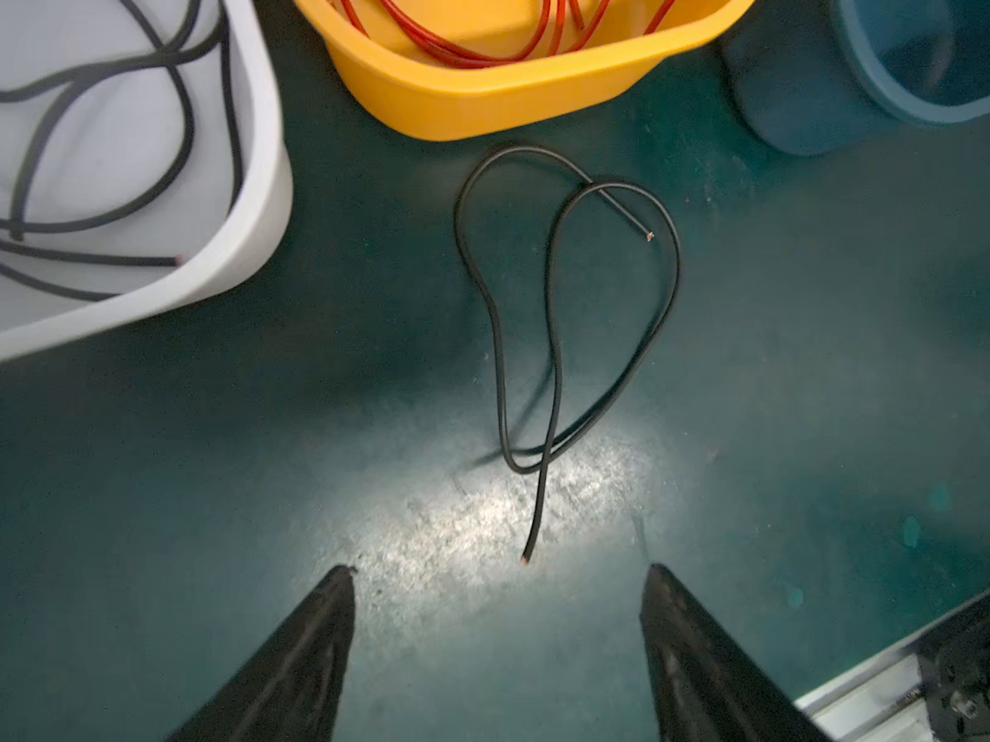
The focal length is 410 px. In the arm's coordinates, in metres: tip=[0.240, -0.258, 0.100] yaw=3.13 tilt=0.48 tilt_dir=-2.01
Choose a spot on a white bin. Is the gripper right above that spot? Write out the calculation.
White bin: pixel (30, 47)
Where the gripper would land: (447, 472)
Error right in the picture ~ -0.148 m
Error up in the picture ~ 0.152 m
Picture right, in the arm's axes = (cos(yaw), sin(yaw)) = (cos(3.13), sin(3.13)) = (-1.000, 0.012)
Picture up, in the arm's axes = (-sin(yaw), cos(yaw)) = (-0.012, -1.000)
Move = error right * picture right + error up * picture up = -0.148 * (-1.000, 0.012) + 0.152 * (-0.012, -1.000) = (0.146, -0.154) m
Target = tip + move = (0.240, -0.258) + (0.146, -0.154) = (0.386, -0.412) m
Length of the move = sqrt(0.146**2 + (-0.154)**2) = 0.212 m
Lined up (within 0.02 m)? 0.212 >= 0.02, so no
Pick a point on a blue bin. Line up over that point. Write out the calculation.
Blue bin: pixel (838, 68)
Where the gripper would land: (447, 472)
Error right in the picture ~ 0.138 m
Error up in the picture ~ 0.150 m
Picture right, in the arm's axes = (cos(yaw), sin(yaw)) = (cos(3.13), sin(3.13)) = (-1.000, 0.012)
Picture up, in the arm's axes = (-sin(yaw), cos(yaw)) = (-0.012, -1.000)
Move = error right * picture right + error up * picture up = 0.138 * (-1.000, 0.012) + 0.150 * (-0.012, -1.000) = (-0.140, -0.148) m
Target = tip + move = (0.240, -0.258) + (-0.140, -0.148) = (0.100, -0.406) m
Length of the move = sqrt((-0.140)**2 + (-0.148)**2) = 0.204 m
Lined up already (within 0.02 m)? 0.204 >= 0.02, so no
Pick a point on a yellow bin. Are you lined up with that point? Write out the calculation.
Yellow bin: pixel (393, 75)
Where the gripper would land: (447, 472)
Error right in the picture ~ -0.021 m
Error up in the picture ~ 0.122 m
Picture right, in the arm's axes = (cos(yaw), sin(yaw)) = (cos(3.13), sin(3.13)) = (-1.000, 0.012)
Picture up, in the arm's axes = (-sin(yaw), cos(yaw)) = (-0.012, -1.000)
Move = error right * picture right + error up * picture up = -0.021 * (-1.000, 0.012) + 0.122 * (-0.012, -1.000) = (0.020, -0.122) m
Target = tip + move = (0.240, -0.258) + (0.020, -0.122) = (0.260, -0.380) m
Length of the move = sqrt(0.020**2 + (-0.122)**2) = 0.124 m
Lined up (within 0.02 m)? 0.124 >= 0.02, so no
